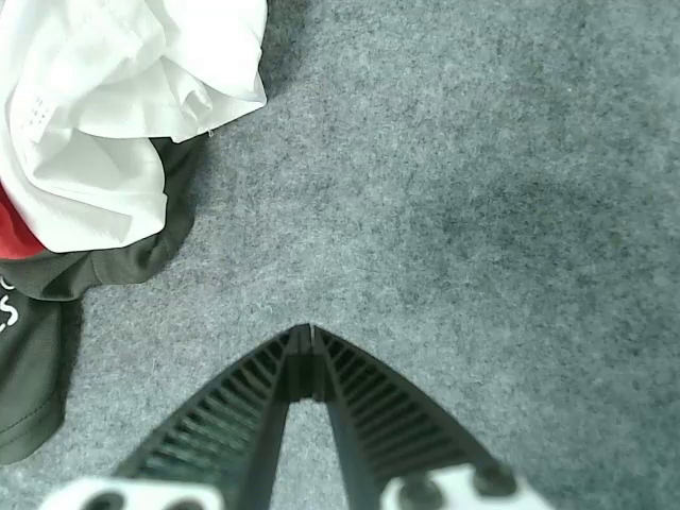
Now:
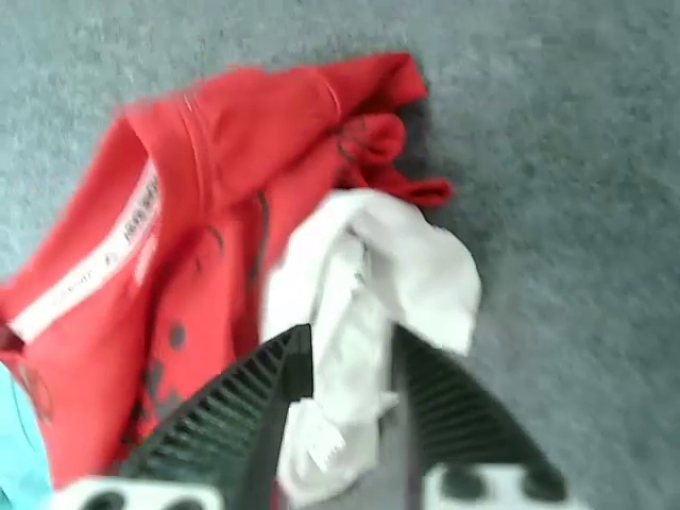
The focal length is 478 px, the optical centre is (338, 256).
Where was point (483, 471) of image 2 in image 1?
on the gripper
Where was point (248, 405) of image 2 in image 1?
on the gripper
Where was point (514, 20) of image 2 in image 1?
out of view
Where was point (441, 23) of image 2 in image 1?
out of view
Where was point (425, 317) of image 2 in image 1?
[205, 39]
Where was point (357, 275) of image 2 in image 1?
out of view
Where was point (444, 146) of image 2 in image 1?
out of view
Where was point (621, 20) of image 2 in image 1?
out of view
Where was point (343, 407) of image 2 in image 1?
[71, 85]
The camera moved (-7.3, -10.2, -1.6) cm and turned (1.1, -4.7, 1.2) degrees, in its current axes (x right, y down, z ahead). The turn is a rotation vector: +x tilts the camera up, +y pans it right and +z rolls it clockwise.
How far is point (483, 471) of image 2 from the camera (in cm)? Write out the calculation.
Match in image 1: it moves with the camera, so can't triangulate
Estimated depth ≈ 7.7 cm
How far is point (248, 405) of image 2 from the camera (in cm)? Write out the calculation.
Match in image 1: it moves with the camera, so can't triangulate
Estimated depth ≈ 9.8 cm
